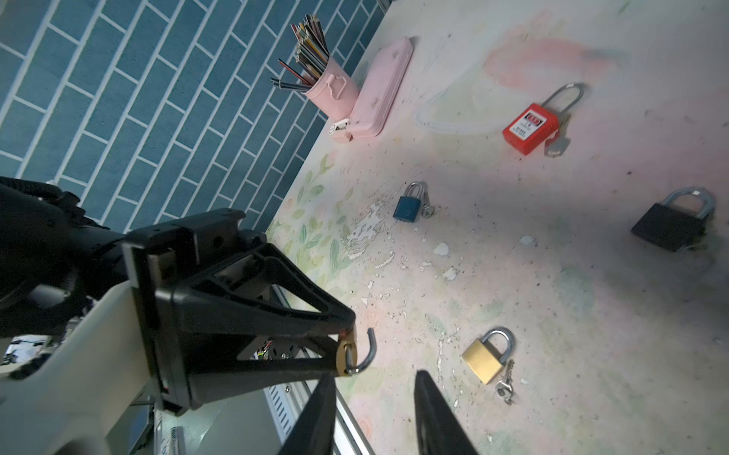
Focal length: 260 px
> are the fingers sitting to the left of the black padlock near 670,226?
yep
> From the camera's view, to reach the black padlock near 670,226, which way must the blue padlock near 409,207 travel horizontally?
right
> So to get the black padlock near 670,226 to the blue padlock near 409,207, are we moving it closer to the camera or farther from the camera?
farther
